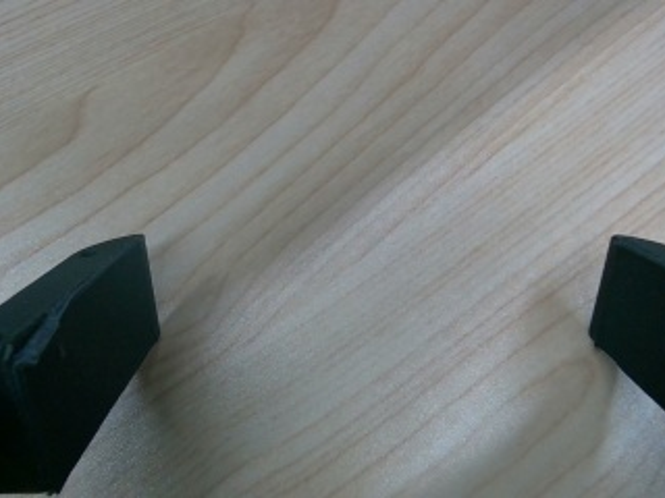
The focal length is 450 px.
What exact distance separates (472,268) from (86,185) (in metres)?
0.092

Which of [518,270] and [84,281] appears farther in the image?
[518,270]

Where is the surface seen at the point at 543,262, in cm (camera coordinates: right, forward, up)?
(4.6, 9.9, -0.3)

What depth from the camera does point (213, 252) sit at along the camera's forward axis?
3.96 inches

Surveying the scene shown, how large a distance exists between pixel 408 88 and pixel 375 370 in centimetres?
7.5

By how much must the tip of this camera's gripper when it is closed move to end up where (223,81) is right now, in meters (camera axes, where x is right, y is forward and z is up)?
(-0.040, 0.008, 0.053)

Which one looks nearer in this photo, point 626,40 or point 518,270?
point 518,270

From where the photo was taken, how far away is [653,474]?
0.267ft

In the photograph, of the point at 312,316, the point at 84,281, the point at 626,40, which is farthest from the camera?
the point at 626,40

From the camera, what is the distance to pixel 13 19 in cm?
13.2

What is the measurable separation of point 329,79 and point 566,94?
63 millimetres

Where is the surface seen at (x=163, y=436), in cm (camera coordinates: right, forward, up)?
(-3.2, 8.5, -3.6)

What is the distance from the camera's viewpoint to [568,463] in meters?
0.082

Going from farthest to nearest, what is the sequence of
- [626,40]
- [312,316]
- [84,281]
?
[626,40]
[312,316]
[84,281]

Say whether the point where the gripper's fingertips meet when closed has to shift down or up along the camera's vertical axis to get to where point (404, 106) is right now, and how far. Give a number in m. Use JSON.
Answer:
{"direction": "up", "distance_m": 0.045}

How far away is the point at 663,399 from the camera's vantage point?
0.072 m

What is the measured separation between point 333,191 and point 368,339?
0.036 m

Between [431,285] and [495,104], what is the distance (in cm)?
5.4

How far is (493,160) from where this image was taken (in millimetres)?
110

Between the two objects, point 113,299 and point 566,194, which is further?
point 566,194

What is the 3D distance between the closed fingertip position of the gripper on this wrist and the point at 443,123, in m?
0.043

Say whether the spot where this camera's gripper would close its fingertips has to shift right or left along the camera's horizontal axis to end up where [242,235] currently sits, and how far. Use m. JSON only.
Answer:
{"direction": "left", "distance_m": 0.031}

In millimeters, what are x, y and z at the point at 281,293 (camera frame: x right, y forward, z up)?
(-11, 96, -10)

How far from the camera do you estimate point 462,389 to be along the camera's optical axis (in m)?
0.088

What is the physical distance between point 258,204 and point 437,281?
44 millimetres

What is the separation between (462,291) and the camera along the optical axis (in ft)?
0.315

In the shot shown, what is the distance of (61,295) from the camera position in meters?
0.063
